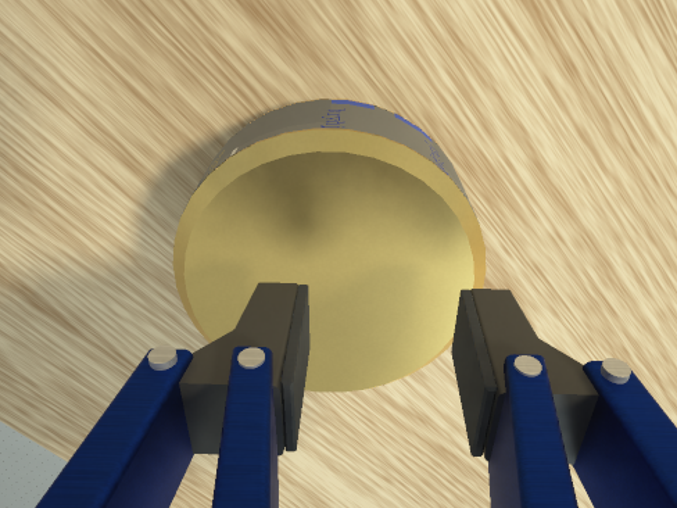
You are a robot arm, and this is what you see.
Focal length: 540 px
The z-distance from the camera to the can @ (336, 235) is 136 millimeters.
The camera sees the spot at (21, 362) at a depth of 207 millimeters.
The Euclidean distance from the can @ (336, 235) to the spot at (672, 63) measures 107 millimeters.
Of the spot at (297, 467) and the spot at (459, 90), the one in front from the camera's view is the spot at (459, 90).
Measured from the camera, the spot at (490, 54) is 145 millimeters away.
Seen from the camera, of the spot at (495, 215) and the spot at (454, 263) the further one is the spot at (495, 215).
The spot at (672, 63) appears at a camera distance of 145 millimeters.
